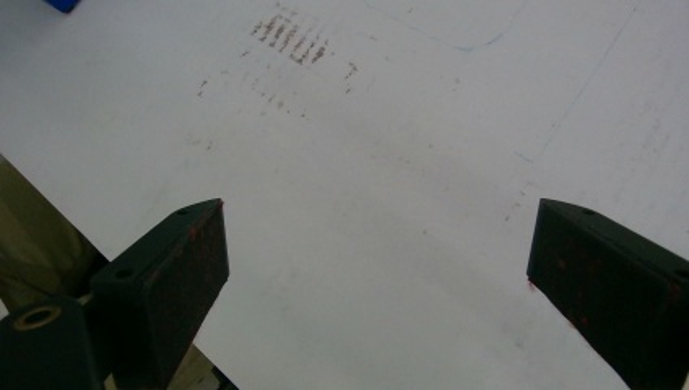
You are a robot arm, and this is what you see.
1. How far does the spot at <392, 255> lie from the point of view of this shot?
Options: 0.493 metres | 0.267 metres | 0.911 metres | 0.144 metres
0.267 metres
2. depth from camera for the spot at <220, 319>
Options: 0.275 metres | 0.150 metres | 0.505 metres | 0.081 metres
0.275 metres
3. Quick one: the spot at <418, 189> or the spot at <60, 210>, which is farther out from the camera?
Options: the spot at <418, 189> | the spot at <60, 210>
the spot at <60, 210>
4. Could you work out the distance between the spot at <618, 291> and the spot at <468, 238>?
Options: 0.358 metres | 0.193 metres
0.193 metres
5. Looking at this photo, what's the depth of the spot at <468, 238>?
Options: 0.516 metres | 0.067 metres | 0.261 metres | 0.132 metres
0.261 metres
